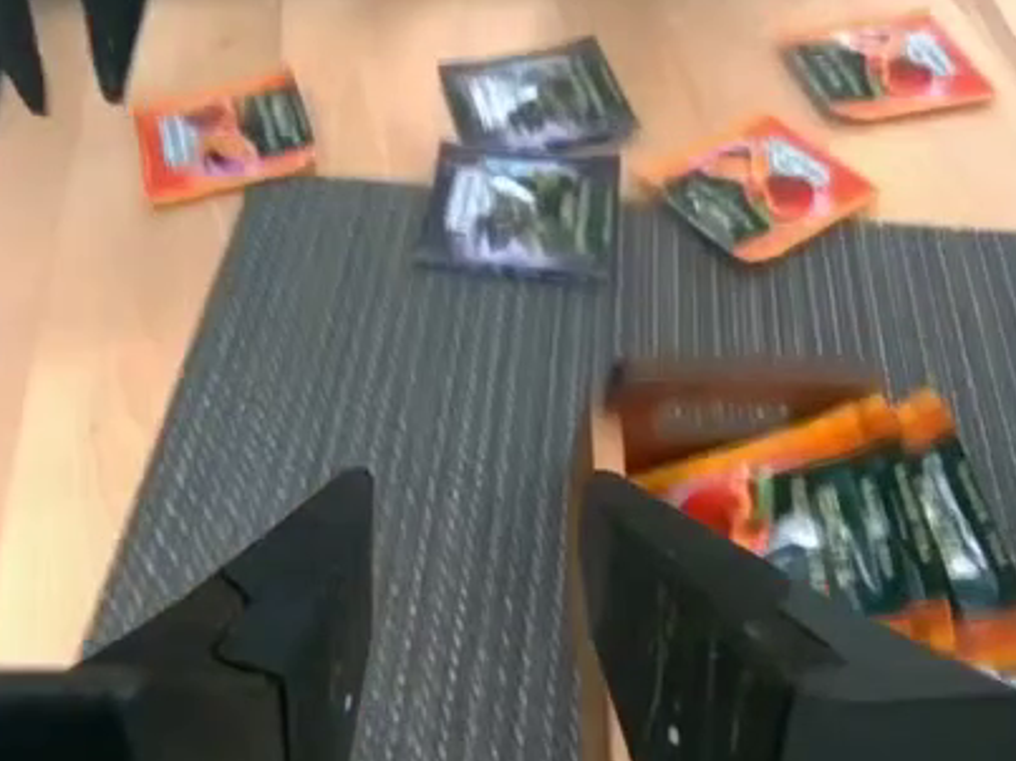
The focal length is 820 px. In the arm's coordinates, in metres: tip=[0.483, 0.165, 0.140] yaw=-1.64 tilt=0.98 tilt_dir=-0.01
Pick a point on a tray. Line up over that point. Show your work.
Tray: pixel (739, 409)
Where the gripper would land: (481, 756)
Offset right in the picture ≈ 0.070 m
Offset up in the picture ≈ 0.072 m
Picture right, in the arm's axes = (cos(yaw), sin(yaw)) = (cos(-1.64), sin(-1.64)) = (-0.069, -0.998)
Picture up, in the arm's axes = (-sin(yaw), cos(yaw)) = (0.998, -0.069)
Move = offset right · picture right + offset up · picture up = 0.070 · (-0.069, -0.998) + 0.072 · (0.998, -0.069) = (0.067, -0.075) m
New position = tip + move = (0.483, 0.165) + (0.067, -0.075) = (0.550, 0.090) m
Distance to move = √(0.067² + (-0.075)²) = 0.101 m
Lined up already (within 0.02 m)? 0.101 ≥ 0.02, so no
